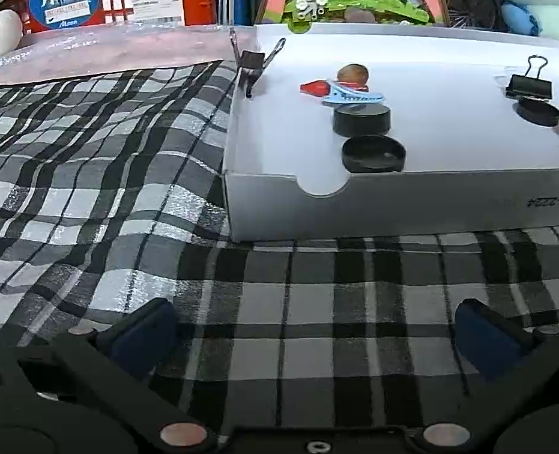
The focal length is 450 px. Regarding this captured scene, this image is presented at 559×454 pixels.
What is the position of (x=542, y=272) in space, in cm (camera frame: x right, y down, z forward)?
(10.8, 2.1, 16.3)

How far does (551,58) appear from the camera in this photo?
33.5cm

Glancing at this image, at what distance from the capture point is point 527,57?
338 mm

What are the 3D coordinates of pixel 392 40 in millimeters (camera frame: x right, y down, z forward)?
(93, -155, 343)

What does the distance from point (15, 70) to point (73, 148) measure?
8.97 inches

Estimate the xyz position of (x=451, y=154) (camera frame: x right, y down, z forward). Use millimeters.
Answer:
(95, -40, 234)

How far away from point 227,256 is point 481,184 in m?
0.107

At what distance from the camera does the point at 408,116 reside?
26.7cm

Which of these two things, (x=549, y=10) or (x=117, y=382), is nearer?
(x=117, y=382)

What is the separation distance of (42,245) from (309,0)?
29.5 cm

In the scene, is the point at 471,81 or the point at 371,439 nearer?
the point at 371,439

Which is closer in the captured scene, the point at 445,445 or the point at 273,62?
the point at 445,445

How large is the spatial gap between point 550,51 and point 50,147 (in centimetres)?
41.4

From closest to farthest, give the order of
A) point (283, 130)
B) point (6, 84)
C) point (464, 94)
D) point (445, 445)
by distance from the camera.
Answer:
1. point (445, 445)
2. point (283, 130)
3. point (464, 94)
4. point (6, 84)

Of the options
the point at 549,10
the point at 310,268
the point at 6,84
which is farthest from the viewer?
the point at 6,84

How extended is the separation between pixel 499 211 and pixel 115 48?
14.92 inches

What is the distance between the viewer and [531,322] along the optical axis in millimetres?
146

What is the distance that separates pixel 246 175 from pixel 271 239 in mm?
32

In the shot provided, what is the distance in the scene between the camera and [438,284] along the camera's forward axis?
6.46 inches

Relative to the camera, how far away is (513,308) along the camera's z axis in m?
0.152

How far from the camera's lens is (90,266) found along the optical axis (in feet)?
0.585

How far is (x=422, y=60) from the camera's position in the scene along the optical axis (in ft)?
1.130

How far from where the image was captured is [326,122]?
0.259 metres
